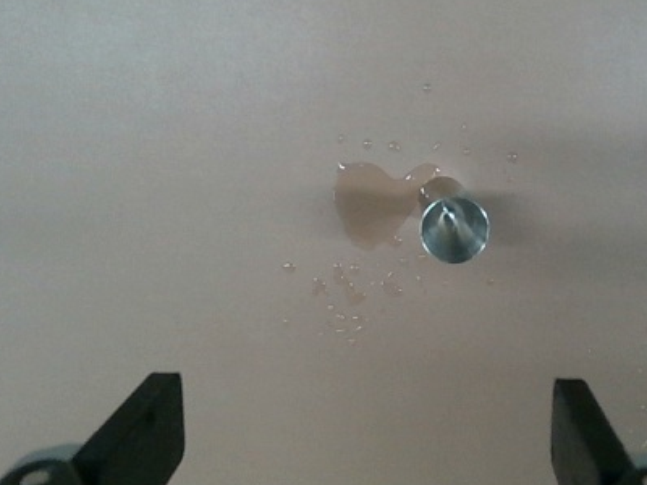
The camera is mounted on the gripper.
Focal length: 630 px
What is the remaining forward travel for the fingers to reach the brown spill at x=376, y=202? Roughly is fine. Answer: Approx. 0.38 meters.
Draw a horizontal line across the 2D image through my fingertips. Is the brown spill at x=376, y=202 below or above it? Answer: Above.
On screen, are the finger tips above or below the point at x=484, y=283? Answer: Below.
